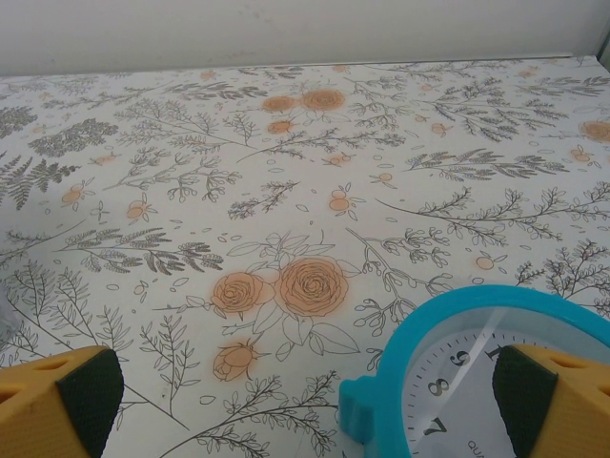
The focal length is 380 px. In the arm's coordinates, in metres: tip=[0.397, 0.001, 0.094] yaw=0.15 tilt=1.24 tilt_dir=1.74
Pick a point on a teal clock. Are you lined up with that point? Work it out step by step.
Teal clock: pixel (448, 329)
Where the gripper would land, going straight down: (323, 453)
Offset right in the picture ≈ 0.053 m
Offset up in the picture ≈ 0.035 m
Picture right, in the arm's axes = (cos(yaw), sin(yaw)) = (cos(0.15), sin(0.15)) = (0.989, 0.149)
Picture up, in the arm's axes = (-sin(yaw), cos(yaw)) = (-0.149, 0.989)
Move = offset right * picture right + offset up * picture up = 0.053 * (0.989, 0.149) + 0.035 * (-0.149, 0.989) = (0.047, 0.043) m
Goal = tip + move = (0.397, 0.001) + (0.047, 0.043) = (0.444, 0.044) m
Distance to move = sqrt(0.047^2 + 0.043^2) = 0.064 m
Lined up (within 0.02 m)? 0.064 >= 0.02, so no
